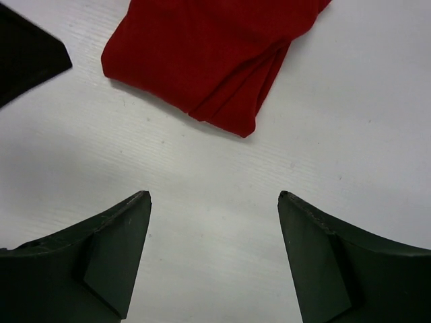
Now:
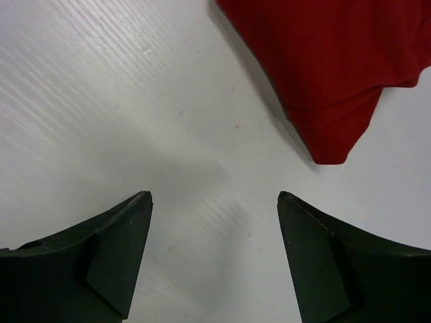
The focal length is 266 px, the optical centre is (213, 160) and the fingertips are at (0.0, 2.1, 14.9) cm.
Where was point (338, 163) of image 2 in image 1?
[253, 130]
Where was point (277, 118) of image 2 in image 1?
[193, 121]
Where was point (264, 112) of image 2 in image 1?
[179, 122]
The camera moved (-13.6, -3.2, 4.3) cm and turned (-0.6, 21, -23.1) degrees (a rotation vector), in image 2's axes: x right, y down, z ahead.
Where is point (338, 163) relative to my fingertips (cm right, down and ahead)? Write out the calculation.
Match in image 1: (253, 130)
Lens distortion: small
With the camera's turn undone = (253, 130) rotated by (0.6, -21, 23.1) degrees = (166, 126)
Disparity in x = 166 - 338 = -172 px
Pixels from centre = 166 - 213 = -47 px
Depth = (focal length × move right - pixels from centre × move ahead) / disparity = (266 × (-13.6) - (-47) × 4.3) / (-172) = (-3617.6 - (-202.1)) / (-172) = -3415.5 / (-172) = 19.9 cm
Right of the camera = (x - centre x) × depth / focal length = (338 - 213) × 19.9 / 266 = 9.4 cm
Down from the camera = (y - centre y) × depth / focal length = (163 - 160) × 19.9 / 266 = 0.2 cm
From the fingertips = (right, down, depth) - fingertips = (9.4, 0.2, 19.9) - (0.0, 2.1, 14.9) = (9.4, -1.9, 5.0) cm
If I closed now, would that point be between the fingertips? no
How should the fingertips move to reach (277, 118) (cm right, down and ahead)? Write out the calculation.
Match in image 1: (193, 121)
Lens distortion: small
With the camera's turn undone = (193, 121) rotated by (0.6, -21, 23.1) degrees = (110, 89)
Disparity in x = 110 - 277 = -167 px
Pixels from centre = 110 - 213 = -103 px
Depth = (focal length × move right - pixels from centre × move ahead) / disparity = (266 × (-13.6) - (-103) × 4.3) / (-167) = (-3617.6 - (-442.9)) / (-167) = -3174.7 / (-167) = 19.0 cm
Right of the camera = (x - centre x) × depth / focal length = (277 - 213) × 19.0 / 266 = 4.6 cm
Down from the camera = (y - centre y) × depth / focal length = (118 - 160) × 19.0 / 266 = -3.0 cm
From the fingertips = (right, down, depth) - fingertips = (4.6, -3.0, 19.0) - (0.0, 2.1, 14.9) = (4.6, -5.1, 4.1) cm
If I closed now, would that point be between the fingertips? no
